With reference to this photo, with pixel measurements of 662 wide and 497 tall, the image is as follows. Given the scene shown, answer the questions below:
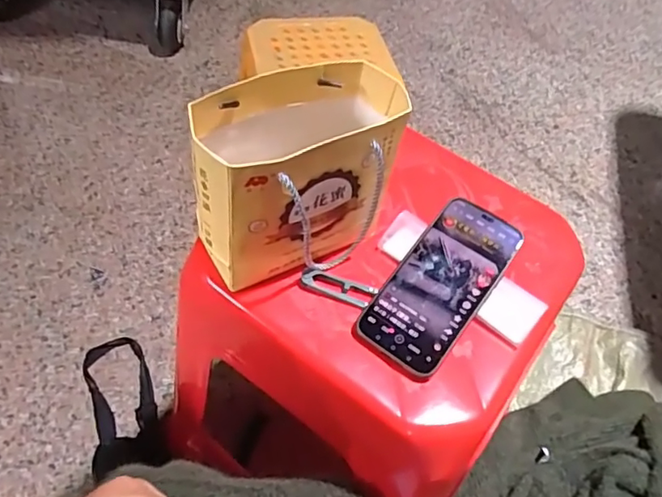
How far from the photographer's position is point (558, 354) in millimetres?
1014

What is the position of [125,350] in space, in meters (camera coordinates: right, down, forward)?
(-0.344, 0.170, 0.941)

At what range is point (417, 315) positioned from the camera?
0.46 metres

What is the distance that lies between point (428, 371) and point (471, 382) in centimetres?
4.4

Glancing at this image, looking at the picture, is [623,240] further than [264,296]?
Yes

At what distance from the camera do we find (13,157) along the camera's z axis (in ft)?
3.72

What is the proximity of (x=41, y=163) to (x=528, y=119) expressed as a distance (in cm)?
111.4

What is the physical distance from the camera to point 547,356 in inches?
39.81

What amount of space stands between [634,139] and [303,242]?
1.22 metres

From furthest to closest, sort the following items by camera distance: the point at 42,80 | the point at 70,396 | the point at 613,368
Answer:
1. the point at 42,80
2. the point at 613,368
3. the point at 70,396

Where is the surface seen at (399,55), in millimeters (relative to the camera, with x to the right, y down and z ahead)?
(184, -520, 1513)

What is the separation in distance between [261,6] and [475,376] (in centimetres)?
135.3

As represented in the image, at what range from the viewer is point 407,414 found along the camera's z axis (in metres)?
0.44

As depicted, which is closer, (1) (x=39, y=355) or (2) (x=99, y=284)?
(1) (x=39, y=355)

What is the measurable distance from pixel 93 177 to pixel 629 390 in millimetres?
1078

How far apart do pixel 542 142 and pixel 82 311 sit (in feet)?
3.51

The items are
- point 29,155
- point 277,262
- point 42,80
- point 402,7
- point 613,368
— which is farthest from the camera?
point 402,7

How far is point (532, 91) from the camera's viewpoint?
1.45 metres

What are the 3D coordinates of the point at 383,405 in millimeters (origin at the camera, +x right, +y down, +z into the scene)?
(41, 124, 443)

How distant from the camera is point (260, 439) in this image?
89.2 cm

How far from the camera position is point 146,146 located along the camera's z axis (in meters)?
1.20

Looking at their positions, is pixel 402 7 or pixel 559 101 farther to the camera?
pixel 402 7

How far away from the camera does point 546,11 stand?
5.378ft
